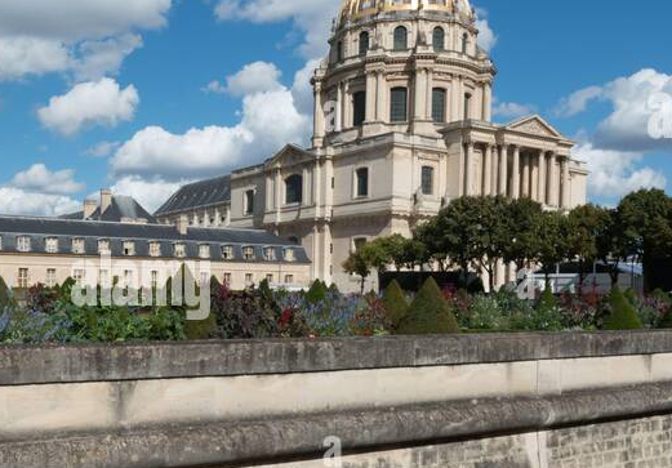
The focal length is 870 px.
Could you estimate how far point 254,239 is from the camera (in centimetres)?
7942

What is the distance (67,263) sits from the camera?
218ft

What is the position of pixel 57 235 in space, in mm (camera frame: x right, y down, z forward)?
(-22174, -124, 67528)

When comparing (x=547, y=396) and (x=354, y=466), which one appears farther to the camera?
(x=547, y=396)

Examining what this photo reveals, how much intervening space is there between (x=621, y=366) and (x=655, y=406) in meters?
0.60

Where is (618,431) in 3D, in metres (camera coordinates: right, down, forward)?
(3.27, 2.38, 11.09)

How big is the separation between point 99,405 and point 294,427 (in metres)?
1.75

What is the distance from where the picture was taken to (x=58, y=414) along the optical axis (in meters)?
6.17

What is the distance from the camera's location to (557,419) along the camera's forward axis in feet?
32.5

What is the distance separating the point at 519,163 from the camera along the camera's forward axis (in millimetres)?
84263

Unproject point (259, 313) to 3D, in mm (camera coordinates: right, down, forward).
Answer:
(-902, 943, 10350)

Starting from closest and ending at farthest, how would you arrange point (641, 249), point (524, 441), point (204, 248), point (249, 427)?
1. point (249, 427)
2. point (524, 441)
3. point (641, 249)
4. point (204, 248)

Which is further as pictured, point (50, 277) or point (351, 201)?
point (351, 201)

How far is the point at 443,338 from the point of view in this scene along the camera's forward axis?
9145mm

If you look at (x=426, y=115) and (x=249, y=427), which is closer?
(x=249, y=427)

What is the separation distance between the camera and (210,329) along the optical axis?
31.5 ft

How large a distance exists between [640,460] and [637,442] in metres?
0.23

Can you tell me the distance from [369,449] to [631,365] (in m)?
4.81

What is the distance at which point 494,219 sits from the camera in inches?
2251

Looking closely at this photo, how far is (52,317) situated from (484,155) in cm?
7556

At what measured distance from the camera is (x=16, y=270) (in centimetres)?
6377

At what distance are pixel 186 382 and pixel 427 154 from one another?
246 feet

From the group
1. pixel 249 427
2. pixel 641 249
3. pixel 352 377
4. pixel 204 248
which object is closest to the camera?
pixel 249 427
